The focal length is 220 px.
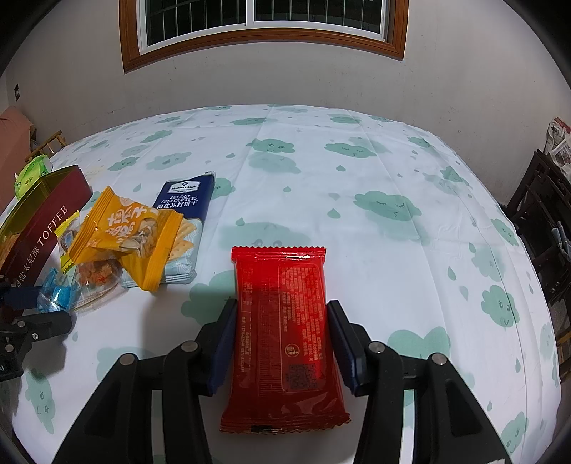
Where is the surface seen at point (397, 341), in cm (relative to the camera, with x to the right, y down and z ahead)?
(7.1, 5.8, 11.2)

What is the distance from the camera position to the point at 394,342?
4.41 inches

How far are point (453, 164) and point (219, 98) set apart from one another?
1.10 m

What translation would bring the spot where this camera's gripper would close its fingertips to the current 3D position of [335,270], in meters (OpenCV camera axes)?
(0.036, -0.021, 0.017)

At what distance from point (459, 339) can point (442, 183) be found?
0.729 ft

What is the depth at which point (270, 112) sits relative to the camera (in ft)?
1.23

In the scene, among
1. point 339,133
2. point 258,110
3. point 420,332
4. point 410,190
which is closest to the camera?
point 420,332

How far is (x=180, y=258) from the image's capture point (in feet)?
0.42

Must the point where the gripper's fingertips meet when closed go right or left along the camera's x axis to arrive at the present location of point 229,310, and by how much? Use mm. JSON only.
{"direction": "left", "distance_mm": 27}

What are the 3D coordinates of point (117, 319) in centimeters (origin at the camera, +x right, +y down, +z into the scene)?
(-11.4, 5.0, 11.5)

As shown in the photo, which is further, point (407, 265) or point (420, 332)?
point (407, 265)

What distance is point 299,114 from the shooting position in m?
0.38

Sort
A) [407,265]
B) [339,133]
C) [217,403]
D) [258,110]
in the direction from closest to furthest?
[217,403] → [407,265] → [339,133] → [258,110]

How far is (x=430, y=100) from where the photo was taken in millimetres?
768

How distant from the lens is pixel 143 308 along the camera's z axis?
0.401ft

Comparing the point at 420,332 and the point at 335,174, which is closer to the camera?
the point at 420,332

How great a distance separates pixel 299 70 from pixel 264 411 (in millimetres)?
1171

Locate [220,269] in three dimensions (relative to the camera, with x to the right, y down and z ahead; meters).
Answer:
(-0.041, 0.015, 0.145)

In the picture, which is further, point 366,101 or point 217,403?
point 366,101

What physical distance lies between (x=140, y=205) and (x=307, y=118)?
0.35 meters

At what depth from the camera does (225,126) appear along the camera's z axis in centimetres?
32.4

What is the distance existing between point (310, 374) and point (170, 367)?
63 millimetres

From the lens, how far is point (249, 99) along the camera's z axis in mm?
930

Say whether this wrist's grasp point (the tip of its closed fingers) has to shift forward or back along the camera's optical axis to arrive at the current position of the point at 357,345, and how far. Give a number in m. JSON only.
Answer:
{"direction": "back", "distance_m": 0.052}

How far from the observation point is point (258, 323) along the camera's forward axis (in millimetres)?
107

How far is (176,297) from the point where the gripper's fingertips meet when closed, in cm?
7.0

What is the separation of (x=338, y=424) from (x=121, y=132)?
656mm
